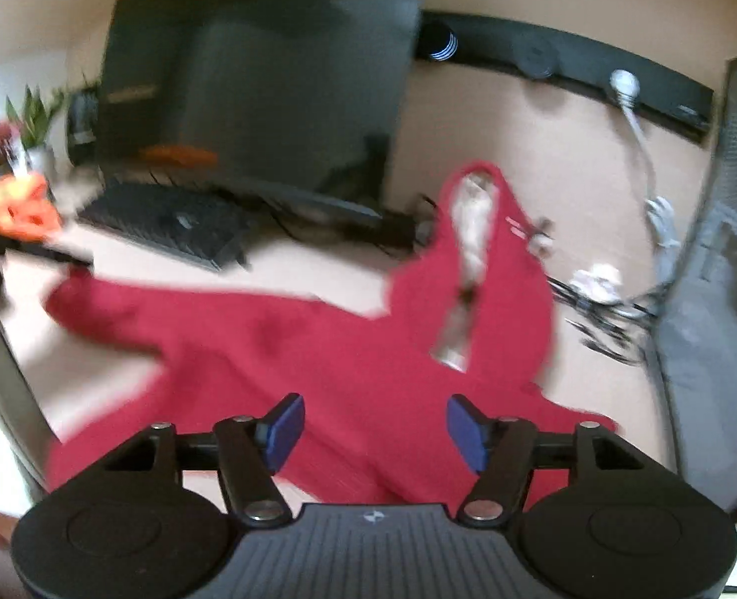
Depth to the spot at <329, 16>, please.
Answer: Somewhere near 331 mm.
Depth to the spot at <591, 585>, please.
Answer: Somewhere near 36 mm.
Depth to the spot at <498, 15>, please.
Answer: Somewhere near 374 mm.
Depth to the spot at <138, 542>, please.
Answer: Somewhere near 44 mm.
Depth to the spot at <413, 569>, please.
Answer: Somewhere near 45 mm.
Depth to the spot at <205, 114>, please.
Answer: Somewhere near 461 mm.
